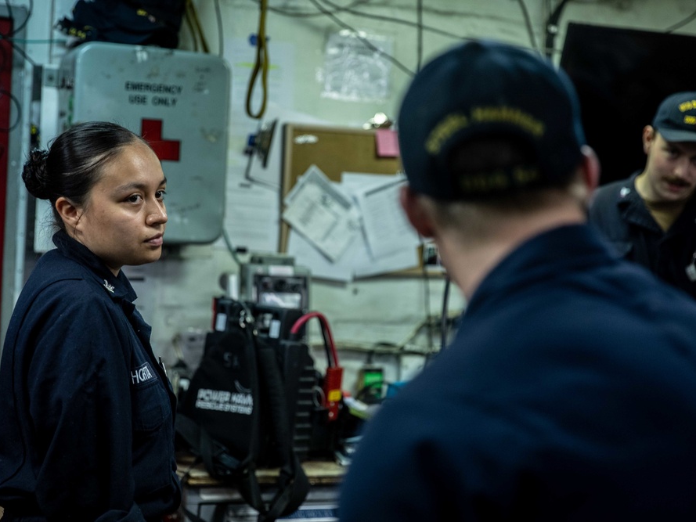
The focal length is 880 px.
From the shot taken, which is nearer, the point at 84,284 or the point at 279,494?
the point at 84,284

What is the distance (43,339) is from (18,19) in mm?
2196

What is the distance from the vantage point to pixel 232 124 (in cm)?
364

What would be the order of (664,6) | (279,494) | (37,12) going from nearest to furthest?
(279,494), (37,12), (664,6)

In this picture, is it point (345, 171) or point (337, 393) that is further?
point (345, 171)

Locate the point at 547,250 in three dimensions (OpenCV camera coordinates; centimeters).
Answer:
(17, -1, 75)

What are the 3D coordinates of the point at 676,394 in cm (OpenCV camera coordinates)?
(26, 10, 68)

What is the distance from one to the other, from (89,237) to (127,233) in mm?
72

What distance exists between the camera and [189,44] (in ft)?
11.7

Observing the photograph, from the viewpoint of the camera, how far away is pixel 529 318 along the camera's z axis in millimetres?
712

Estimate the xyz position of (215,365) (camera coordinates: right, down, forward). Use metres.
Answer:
(-0.44, 0.35, 2.93)

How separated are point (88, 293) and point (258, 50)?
2.14 meters

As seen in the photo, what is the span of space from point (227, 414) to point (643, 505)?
2324mm

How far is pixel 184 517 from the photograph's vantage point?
3002mm

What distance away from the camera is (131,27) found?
10.6ft

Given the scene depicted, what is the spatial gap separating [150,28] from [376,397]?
1.70 meters

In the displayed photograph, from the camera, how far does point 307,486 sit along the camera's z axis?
284 centimetres

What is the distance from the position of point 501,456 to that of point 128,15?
292cm

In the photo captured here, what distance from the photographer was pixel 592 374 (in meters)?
0.68

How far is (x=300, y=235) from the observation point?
376 centimetres

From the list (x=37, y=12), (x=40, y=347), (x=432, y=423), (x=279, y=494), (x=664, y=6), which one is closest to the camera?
(x=432, y=423)

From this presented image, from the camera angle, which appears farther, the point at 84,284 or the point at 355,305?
the point at 355,305

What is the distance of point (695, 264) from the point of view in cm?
299
